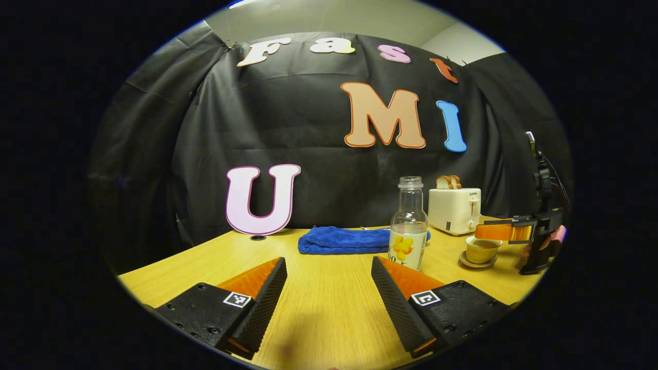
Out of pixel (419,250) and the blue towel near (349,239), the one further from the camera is the blue towel near (349,239).
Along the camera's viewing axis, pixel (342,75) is 24 inches out.
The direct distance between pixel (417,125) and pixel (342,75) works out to 18 inches.
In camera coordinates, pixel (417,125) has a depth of 25 inches.
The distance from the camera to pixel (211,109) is 23 inches.
